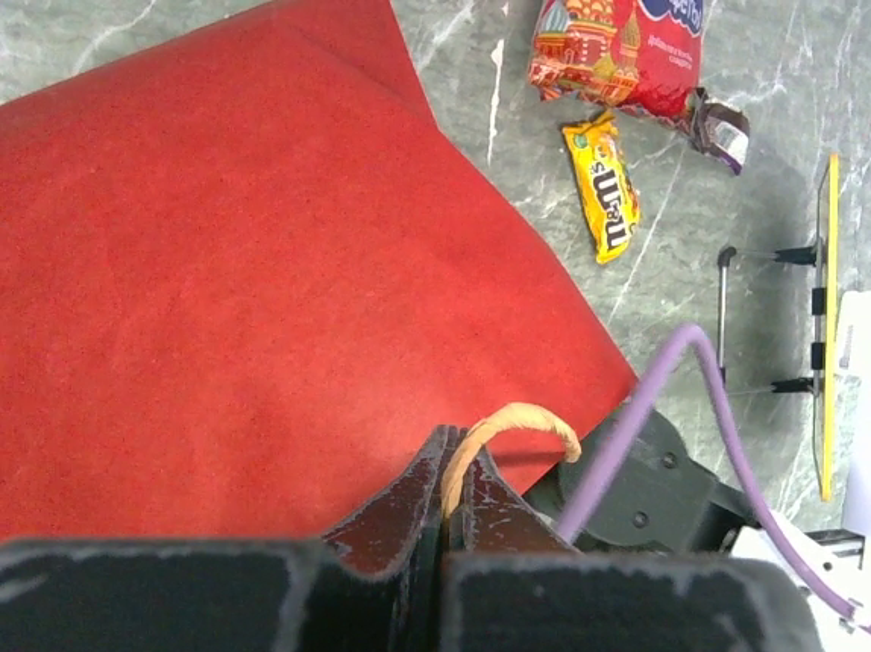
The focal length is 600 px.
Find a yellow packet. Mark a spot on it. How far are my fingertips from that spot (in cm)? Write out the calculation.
Where the fingertips would meet: at (488, 442), depth ≈ 14.9 cm
Yellow packet: at (612, 211), depth ≈ 50.7 cm
Forward = object depth - fingertip depth = 50.7 - 14.9 = 35.8 cm
Right of the fingertips ≈ 10.9 cm
Down from the fingertips ≈ -15.3 cm
Straight-line distance = √(forward² + right² + down²) = √(35.8² + 10.9² + (-15.3)²) = 40.4 cm
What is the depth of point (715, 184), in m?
0.605
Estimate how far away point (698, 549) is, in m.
0.294
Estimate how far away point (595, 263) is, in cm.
53.5
